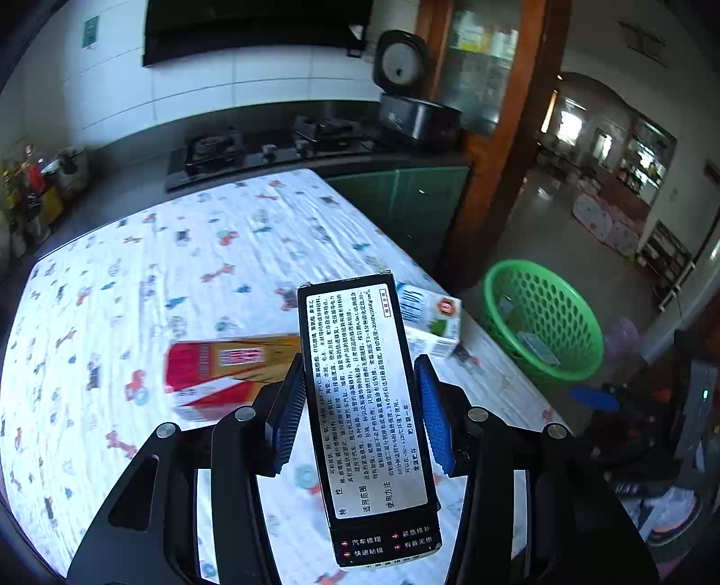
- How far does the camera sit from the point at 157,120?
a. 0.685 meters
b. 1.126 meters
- a
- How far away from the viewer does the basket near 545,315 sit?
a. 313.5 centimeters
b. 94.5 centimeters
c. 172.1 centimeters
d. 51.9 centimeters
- d
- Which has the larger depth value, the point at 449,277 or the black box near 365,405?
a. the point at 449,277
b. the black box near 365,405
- a
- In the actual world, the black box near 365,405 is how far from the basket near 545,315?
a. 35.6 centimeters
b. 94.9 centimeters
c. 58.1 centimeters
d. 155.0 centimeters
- c
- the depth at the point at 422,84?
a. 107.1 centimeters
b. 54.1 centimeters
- a
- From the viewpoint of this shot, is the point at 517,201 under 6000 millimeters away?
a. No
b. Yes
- b
